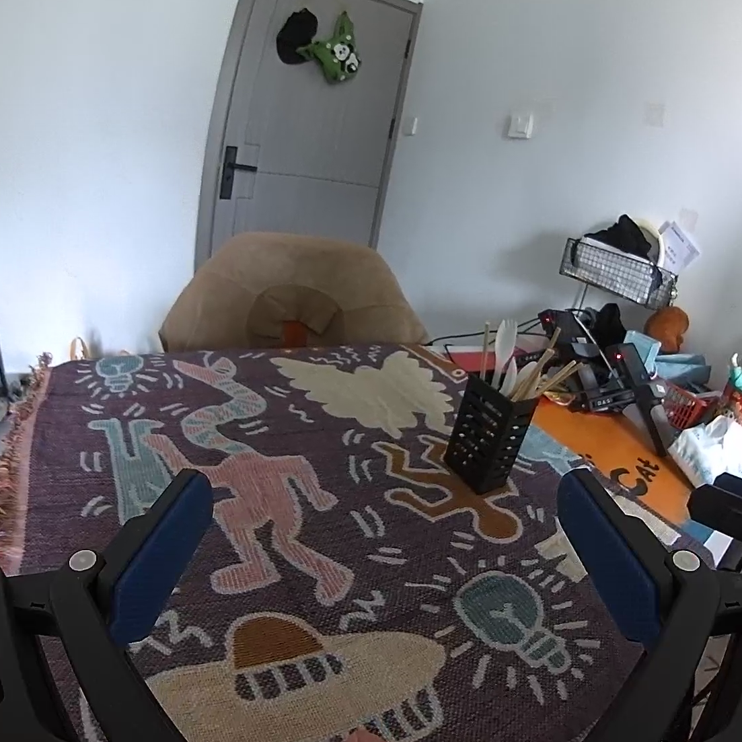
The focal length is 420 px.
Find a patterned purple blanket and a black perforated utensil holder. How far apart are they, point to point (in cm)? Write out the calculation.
Patterned purple blanket: pixel (351, 588), depth ~ 29.8 cm
Black perforated utensil holder: pixel (489, 428), depth ~ 42.5 cm
Offset across the image ~ 17.8 cm
Depth offset = 42.5 - 29.8 = 12.7 cm
Total distance = sqrt(offset across the image**2 + depth offset**2) = sqrt(17.8**2 + 12.7**2) = 21.9 cm
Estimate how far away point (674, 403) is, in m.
0.69
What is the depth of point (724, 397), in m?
0.58
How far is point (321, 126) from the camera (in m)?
1.65
